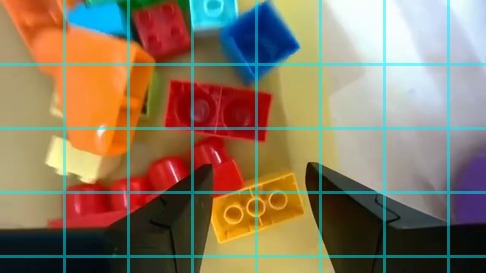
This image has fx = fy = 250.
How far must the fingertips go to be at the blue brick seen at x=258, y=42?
97mm

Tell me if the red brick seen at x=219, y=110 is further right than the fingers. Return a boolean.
false

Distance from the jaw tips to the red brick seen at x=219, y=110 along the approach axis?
53mm

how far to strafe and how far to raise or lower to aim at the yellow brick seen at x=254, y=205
left by 2mm, then down by 48mm

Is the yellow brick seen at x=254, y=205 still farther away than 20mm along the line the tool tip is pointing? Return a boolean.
true

